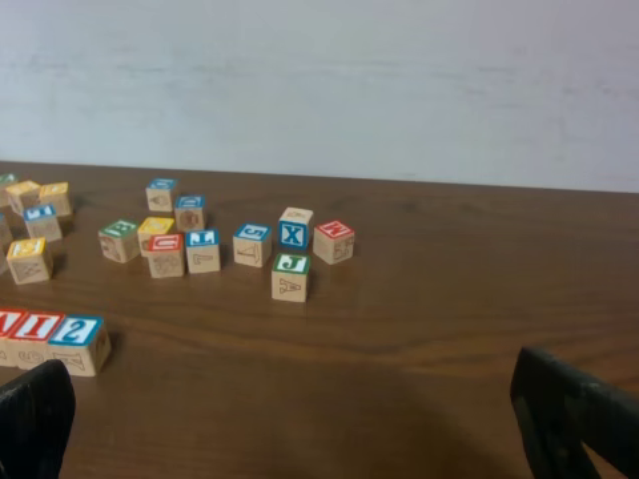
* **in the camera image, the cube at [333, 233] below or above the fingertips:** above
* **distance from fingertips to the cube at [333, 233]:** 33.6 centimeters
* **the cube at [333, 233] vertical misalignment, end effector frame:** 10.1 centimeters down
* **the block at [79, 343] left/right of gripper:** left
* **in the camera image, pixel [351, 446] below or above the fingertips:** below
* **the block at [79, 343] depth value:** 29.2 centimeters
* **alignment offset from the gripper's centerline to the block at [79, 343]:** 14.0 centimeters left / 11.6 centimeters down
